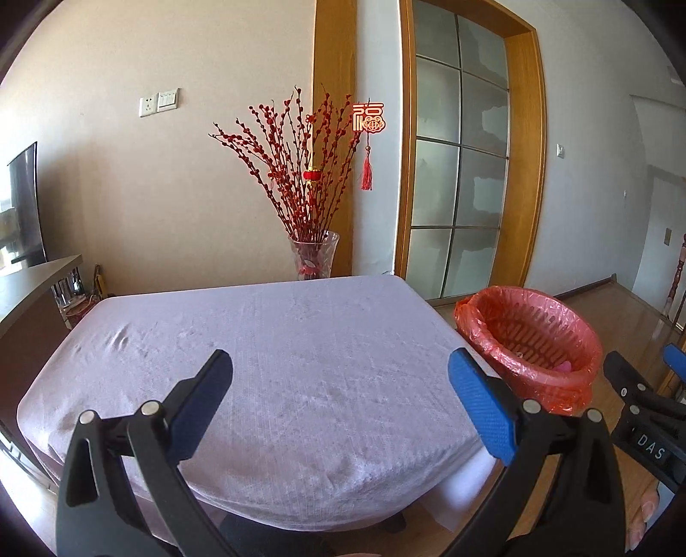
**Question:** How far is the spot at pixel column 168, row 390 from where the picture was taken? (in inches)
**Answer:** 9.5 in

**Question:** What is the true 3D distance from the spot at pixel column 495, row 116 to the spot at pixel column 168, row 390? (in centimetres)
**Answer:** 195.4 cm

